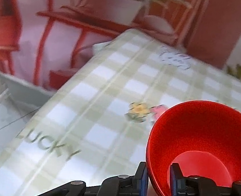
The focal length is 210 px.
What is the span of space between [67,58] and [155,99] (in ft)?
1.262

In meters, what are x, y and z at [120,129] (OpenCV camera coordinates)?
(0.000, 0.045, 0.303)

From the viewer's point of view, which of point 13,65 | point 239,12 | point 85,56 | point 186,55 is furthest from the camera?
point 13,65

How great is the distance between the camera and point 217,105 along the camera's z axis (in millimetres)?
186

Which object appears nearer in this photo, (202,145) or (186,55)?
(202,145)

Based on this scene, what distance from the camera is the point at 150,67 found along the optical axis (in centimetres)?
43.6

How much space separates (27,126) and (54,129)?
0.041 m

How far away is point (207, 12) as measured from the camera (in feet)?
1.524

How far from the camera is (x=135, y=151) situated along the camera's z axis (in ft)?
0.919

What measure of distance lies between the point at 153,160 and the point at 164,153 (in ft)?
0.099

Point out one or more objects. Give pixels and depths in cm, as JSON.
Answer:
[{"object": "checked tablecloth", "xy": [110, 106], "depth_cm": 33.2}, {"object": "red bowl", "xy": [207, 135], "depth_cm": 19.7}]

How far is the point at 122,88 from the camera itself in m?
0.370

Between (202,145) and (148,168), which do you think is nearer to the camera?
(148,168)

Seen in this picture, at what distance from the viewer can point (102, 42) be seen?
0.627 meters

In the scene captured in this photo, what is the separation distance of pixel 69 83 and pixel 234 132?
27.2 centimetres

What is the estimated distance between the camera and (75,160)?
0.835 ft

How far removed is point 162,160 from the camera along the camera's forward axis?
182 mm

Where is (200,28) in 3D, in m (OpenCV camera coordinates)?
(0.200, -0.183, 0.505)
